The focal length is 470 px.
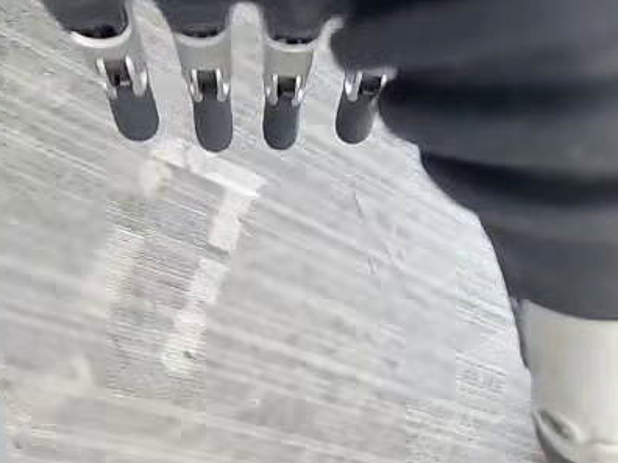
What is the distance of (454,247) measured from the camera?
2.765 ft

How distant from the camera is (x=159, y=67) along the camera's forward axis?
2.001 ft

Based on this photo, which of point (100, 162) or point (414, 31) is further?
point (100, 162)

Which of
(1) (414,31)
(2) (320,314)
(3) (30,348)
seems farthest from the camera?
(2) (320,314)

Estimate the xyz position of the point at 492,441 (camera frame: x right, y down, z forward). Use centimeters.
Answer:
(31.1, 35.4, 83.3)

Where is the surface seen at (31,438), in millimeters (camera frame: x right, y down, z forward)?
(-283, 210, 511)

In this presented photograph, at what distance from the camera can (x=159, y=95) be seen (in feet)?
1.99

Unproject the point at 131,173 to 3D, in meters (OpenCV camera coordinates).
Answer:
(-0.218, -0.072, 0.581)

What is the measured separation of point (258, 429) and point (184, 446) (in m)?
0.09

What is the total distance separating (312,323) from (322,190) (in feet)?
0.64

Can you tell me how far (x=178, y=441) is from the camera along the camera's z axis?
582 millimetres

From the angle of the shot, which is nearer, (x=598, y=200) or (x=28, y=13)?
(x=598, y=200)

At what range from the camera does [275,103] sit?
0.553ft

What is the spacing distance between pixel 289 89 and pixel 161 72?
1.685 ft

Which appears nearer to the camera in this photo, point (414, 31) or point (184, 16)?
point (414, 31)

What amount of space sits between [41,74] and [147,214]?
0.659 ft

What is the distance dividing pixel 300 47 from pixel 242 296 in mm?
526

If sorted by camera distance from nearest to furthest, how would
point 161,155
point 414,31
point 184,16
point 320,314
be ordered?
point 414,31
point 184,16
point 161,155
point 320,314

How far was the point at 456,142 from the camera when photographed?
0.06m

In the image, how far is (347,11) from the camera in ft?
0.21

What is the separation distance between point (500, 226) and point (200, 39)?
0.09 metres

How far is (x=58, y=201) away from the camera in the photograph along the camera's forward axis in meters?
0.54

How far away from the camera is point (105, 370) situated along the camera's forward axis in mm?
550
